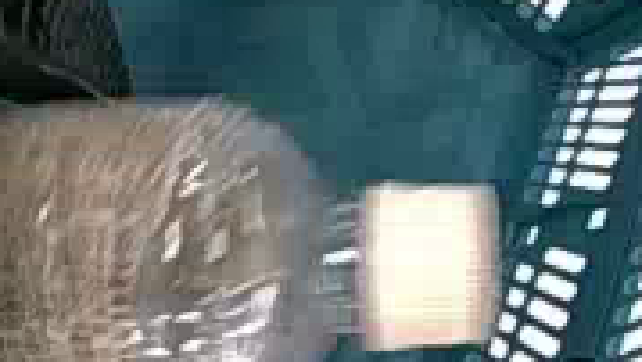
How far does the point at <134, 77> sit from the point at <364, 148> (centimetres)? 11.2 centimetres
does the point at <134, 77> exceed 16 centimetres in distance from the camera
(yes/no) yes
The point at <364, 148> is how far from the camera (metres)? 0.395 metres
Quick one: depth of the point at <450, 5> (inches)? 16.9 inches
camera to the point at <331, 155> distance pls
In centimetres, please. 38.7 centimetres
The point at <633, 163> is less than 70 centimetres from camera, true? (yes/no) yes
